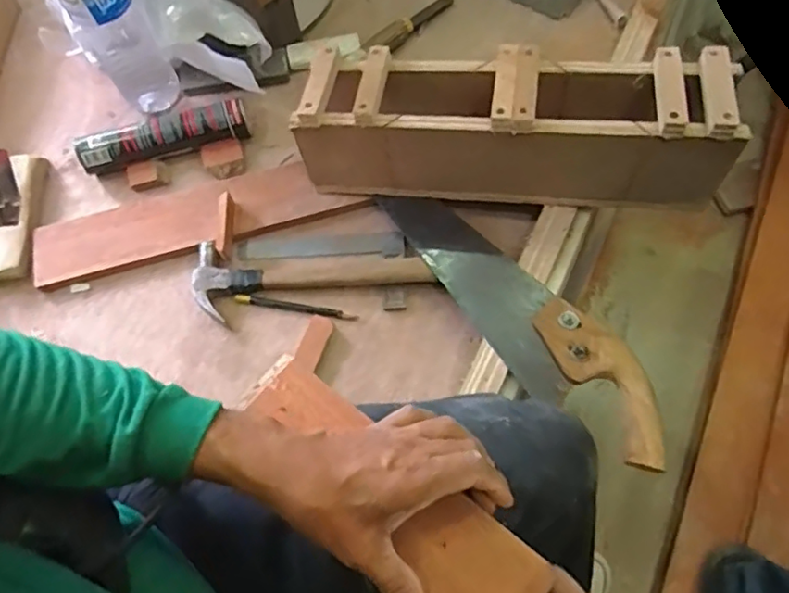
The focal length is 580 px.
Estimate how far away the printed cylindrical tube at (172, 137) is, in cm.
74.4
